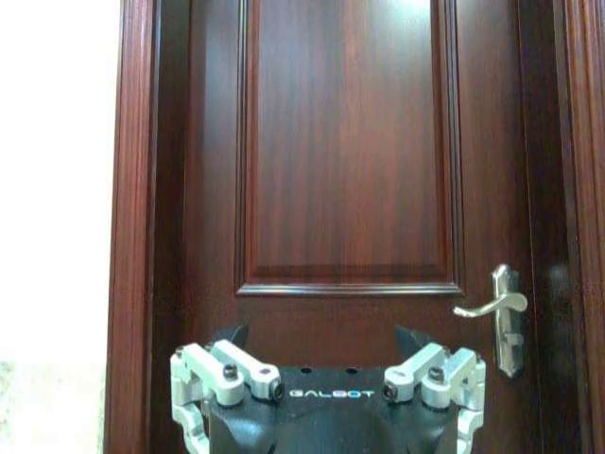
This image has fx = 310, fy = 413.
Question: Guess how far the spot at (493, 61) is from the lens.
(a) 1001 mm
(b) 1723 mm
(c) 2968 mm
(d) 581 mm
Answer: (d)

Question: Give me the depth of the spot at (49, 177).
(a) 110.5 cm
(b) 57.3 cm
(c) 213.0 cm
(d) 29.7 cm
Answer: (b)

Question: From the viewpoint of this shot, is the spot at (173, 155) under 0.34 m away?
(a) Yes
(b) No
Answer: (b)

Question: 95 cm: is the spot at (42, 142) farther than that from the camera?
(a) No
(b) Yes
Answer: (a)

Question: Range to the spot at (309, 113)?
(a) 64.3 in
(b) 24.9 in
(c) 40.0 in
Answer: (b)

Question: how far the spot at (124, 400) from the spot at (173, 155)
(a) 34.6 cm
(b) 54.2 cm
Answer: (a)

